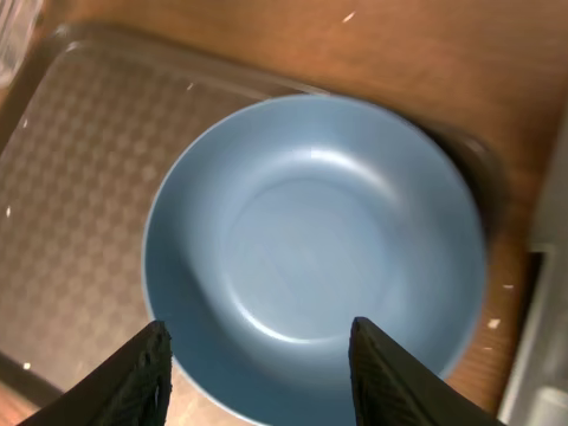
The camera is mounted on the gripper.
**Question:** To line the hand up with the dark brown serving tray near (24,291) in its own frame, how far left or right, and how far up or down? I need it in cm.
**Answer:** The sideways and vertical offset from the gripper's axis to the dark brown serving tray near (24,291) is 18.7cm left and 11.9cm down.

